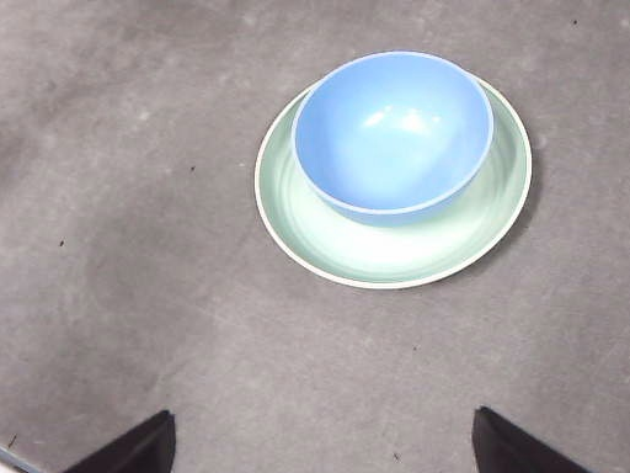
how far away is the bowl from the camera in this shot
Use mm. Answer: Somewhere near 445 mm.
If I drew a straight line from the bowl at pixel (391, 132) to the plate at pixel (353, 253), how long would it be (mm)? Answer: My estimate is 112 mm.
Please work out how wide the bowl is. Use mm. Answer: Maybe 131 mm.
